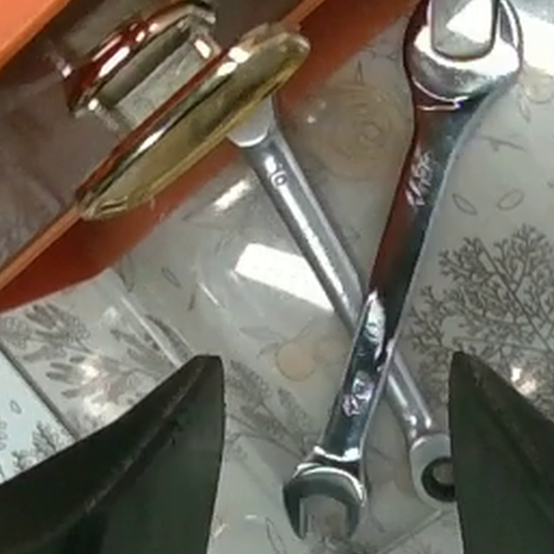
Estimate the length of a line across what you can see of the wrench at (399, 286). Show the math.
Physical size ≈ 12.4 cm
Opposite edges: (341, 506), (461, 58)
Apparent size = sqrt((461 - 341)^2 + (506 - 58)^2) = 464 px
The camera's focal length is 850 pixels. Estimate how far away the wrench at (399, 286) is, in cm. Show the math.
Distance = focal length * physical size / apparent size = 850 * 12.4 / 464 = 22.7 cm
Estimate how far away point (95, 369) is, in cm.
25.3
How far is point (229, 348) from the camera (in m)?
0.245
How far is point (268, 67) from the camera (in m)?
0.119
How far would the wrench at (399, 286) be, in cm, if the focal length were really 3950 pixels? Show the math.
Distance = focal length * physical size / apparent size = 3950 * 12.4 / 464 = 105.6 cm
